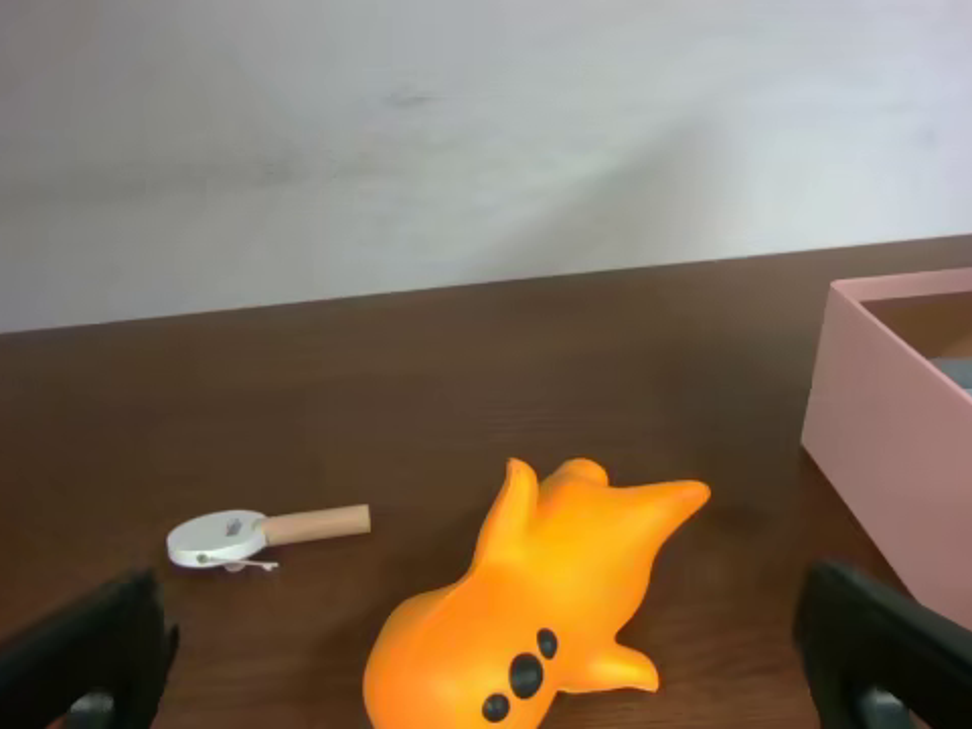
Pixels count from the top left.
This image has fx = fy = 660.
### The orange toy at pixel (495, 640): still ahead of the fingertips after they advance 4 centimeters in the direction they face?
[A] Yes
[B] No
A

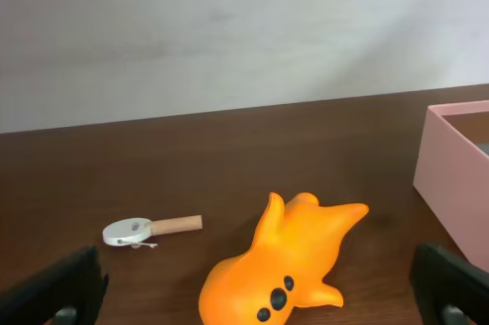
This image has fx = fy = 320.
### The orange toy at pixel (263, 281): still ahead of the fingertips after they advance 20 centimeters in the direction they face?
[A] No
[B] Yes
A

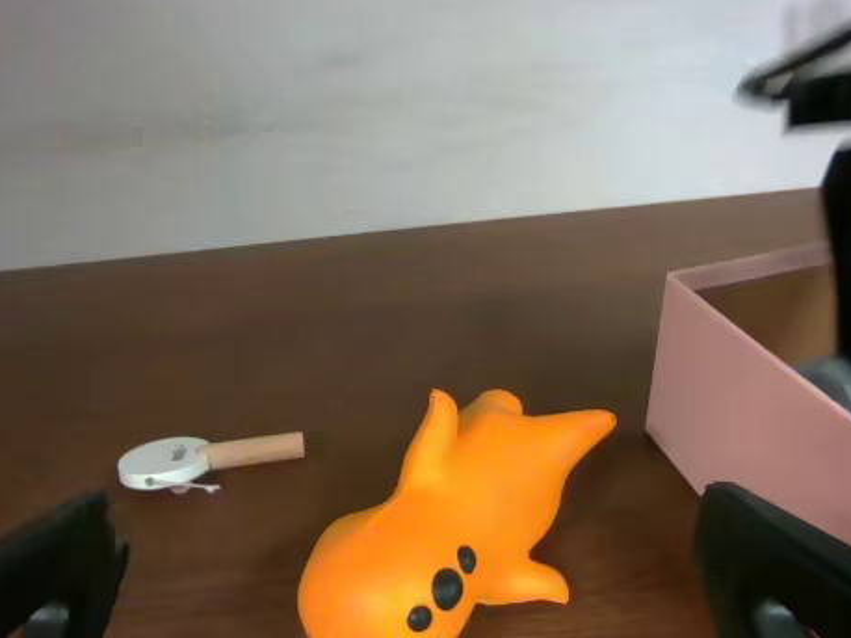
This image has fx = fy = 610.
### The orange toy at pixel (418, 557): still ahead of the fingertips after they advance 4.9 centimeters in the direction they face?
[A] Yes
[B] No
A

